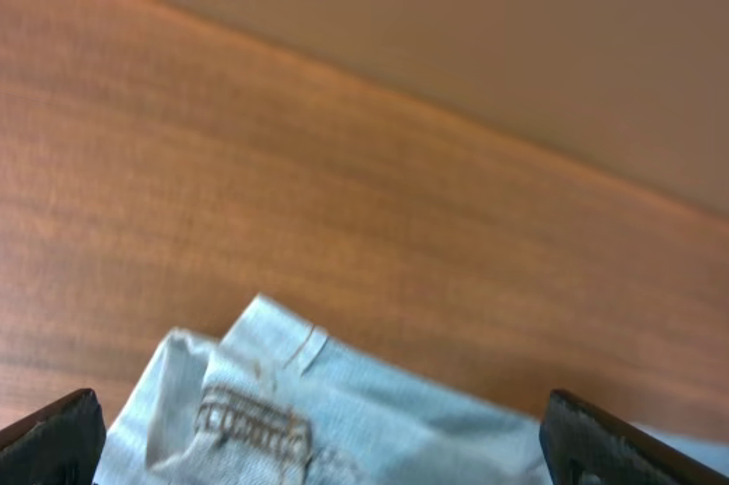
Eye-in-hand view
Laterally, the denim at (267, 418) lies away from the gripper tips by 2 cm left.
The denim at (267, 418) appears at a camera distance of 17 cm.
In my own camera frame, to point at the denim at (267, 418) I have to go down.
